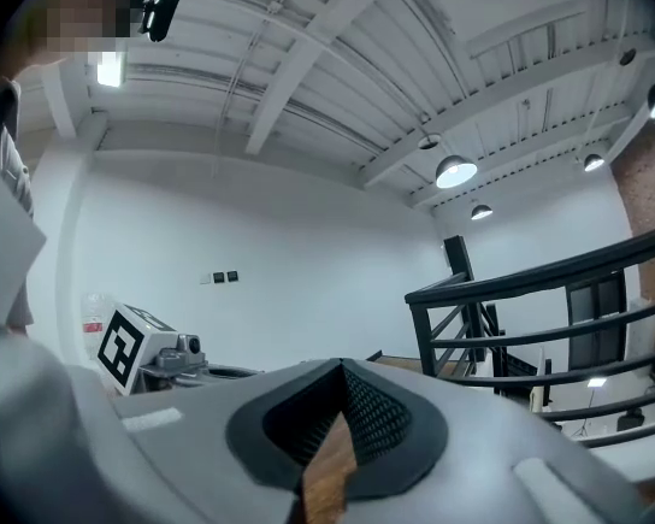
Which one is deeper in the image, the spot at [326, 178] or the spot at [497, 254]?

The spot at [497, 254].

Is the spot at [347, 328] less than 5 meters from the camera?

Yes.

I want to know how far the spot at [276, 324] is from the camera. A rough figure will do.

1.7 meters.

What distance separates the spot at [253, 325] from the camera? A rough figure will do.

1.6 meters.

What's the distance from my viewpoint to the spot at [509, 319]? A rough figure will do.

3.5 meters.

